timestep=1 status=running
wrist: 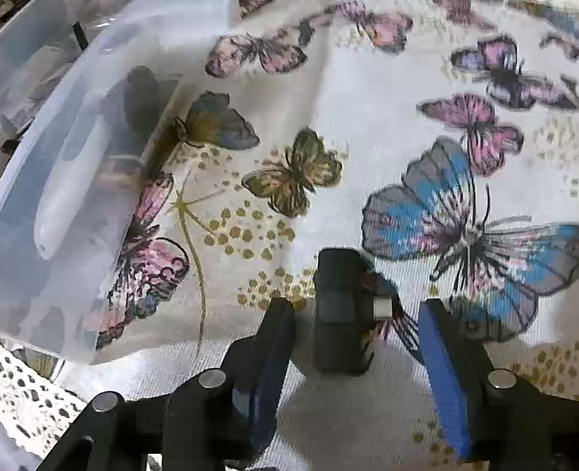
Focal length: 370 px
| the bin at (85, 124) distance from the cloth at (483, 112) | 205 millimetres |
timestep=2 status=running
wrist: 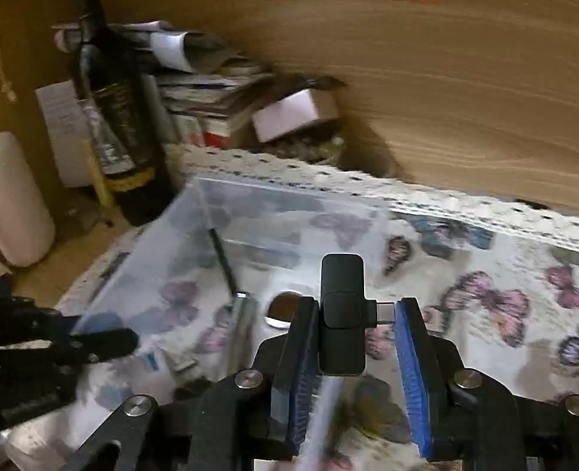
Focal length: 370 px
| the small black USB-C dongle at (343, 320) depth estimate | 119 millimetres |
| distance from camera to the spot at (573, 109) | 272 millimetres |
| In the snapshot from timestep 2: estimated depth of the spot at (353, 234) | 272 millimetres |
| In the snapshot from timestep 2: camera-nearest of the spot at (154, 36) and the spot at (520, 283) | The spot at (520, 283) |
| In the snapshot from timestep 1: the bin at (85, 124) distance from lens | 164 millimetres |
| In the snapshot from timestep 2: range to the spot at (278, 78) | 406 millimetres |
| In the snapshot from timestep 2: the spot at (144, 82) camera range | 331 millimetres |
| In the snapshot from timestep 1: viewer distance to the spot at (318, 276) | 129 millimetres |
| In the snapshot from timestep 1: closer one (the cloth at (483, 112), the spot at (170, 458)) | The spot at (170, 458) |
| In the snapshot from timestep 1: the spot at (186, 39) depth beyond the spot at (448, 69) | 50 millimetres |
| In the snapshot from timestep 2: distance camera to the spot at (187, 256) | 305 millimetres |
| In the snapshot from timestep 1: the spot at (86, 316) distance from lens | 138 millimetres |
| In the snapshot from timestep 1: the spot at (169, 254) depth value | 144 millimetres |
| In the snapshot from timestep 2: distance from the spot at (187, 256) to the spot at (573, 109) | 398 millimetres |
